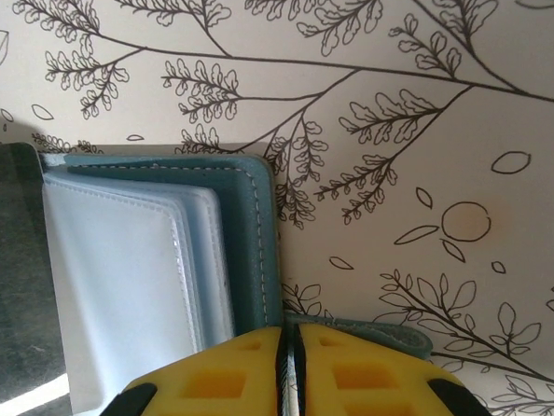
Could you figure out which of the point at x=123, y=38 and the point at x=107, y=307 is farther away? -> point at x=107, y=307
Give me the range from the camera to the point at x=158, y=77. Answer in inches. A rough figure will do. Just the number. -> 3
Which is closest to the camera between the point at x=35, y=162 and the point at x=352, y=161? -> point at x=352, y=161
